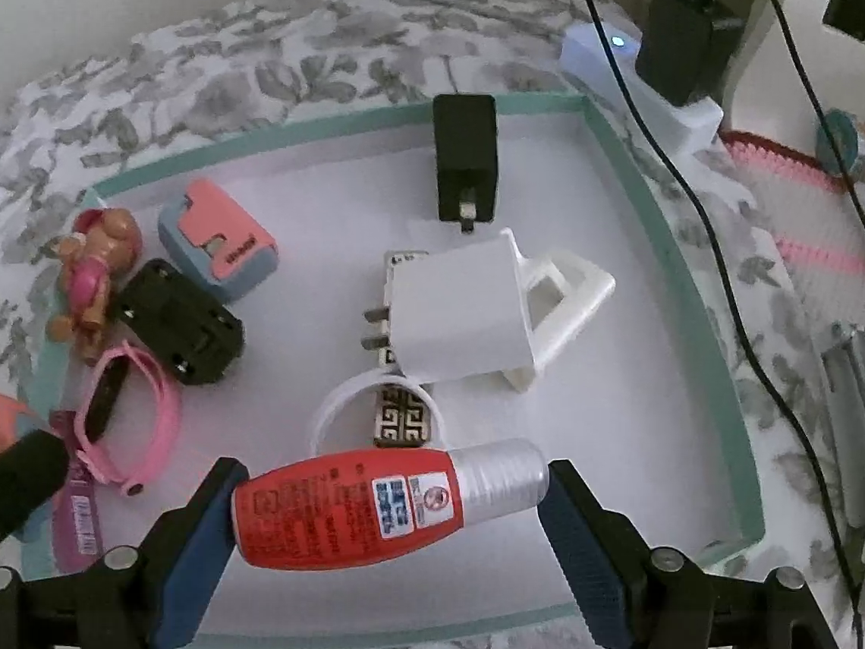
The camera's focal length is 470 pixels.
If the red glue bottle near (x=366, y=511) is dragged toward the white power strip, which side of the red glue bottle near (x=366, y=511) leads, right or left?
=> right
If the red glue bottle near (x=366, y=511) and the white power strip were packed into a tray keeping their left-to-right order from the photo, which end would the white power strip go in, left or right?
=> right
